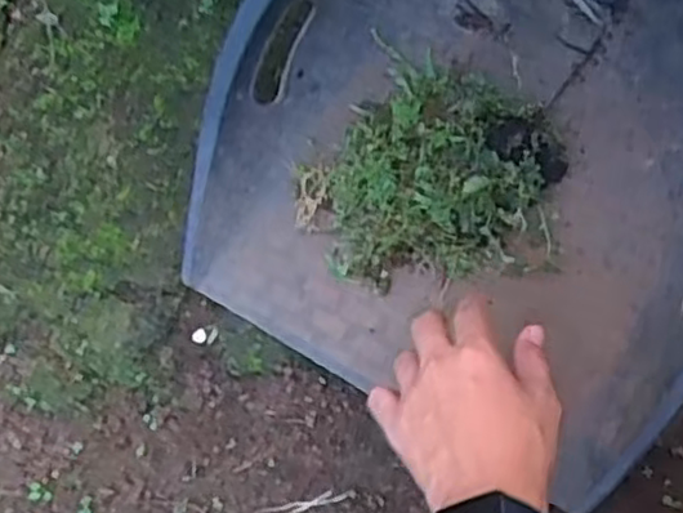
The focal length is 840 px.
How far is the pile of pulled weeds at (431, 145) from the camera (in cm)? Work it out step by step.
Opposite edges: (341, 143), (551, 250)
Physical span ~ 18.8 cm
Apparent span = sqrt((551 - 341)**2 + (250 - 143)**2) = 236 px
Distance from the camera = focal length * physical span / apparent span = 840 * 18.8 / 236 = 66.9 cm
